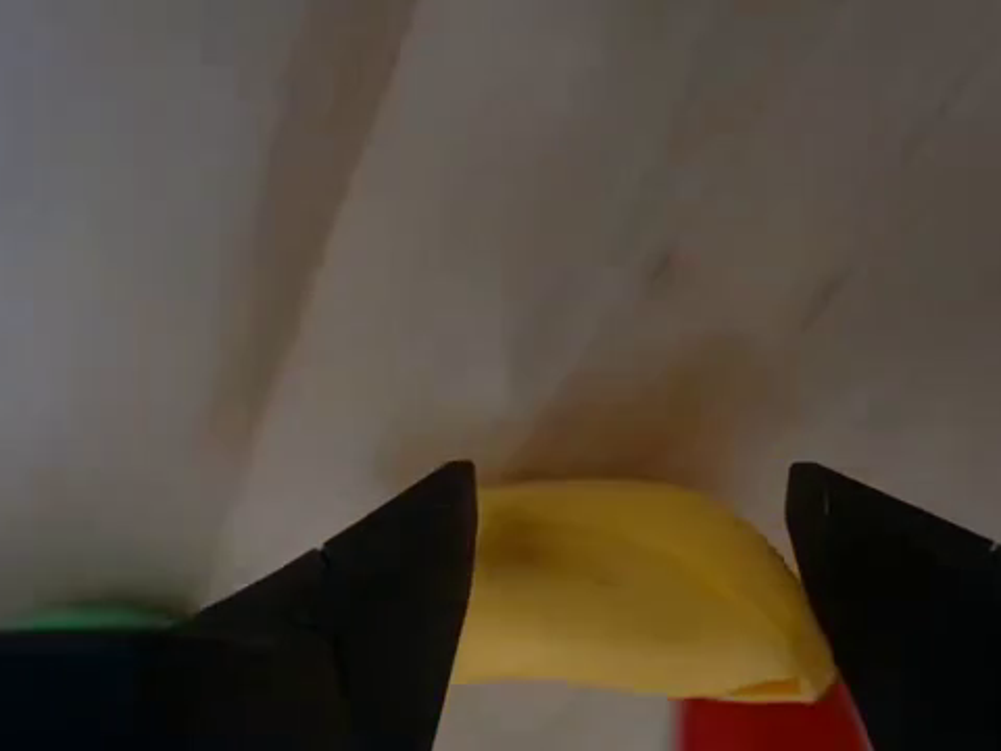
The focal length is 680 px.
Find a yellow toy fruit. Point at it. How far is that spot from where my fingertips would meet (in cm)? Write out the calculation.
Where the fingertips would meet: at (635, 500), depth ≈ 11.0 cm
Yellow toy fruit: at (630, 595), depth ≈ 10.7 cm
Forward = object depth - fingertip depth = 10.7 - 11.0 = -0.3 cm
Right of the fingertips ≈ -0.1 cm
Down from the fingertips ≈ 1.5 cm
Distance = √(forward² + right² + down²) = √((-0.3)² + (-0.1)² + 1.5²) = 1.5 cm
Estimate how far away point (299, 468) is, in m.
0.139
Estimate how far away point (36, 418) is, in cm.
14.3
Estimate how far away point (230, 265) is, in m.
0.117
